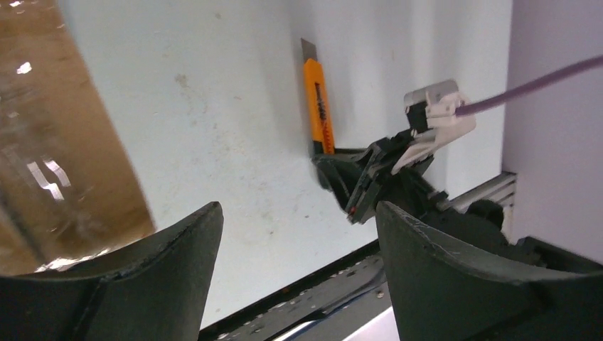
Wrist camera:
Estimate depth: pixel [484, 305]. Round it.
~6 centimetres.

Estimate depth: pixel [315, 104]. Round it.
~35 centimetres.

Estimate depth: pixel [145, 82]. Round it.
~27 centimetres.

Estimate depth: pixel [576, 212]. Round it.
~61 centimetres.

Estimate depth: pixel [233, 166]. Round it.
~33 centimetres.

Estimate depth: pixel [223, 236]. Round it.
~34 centimetres.

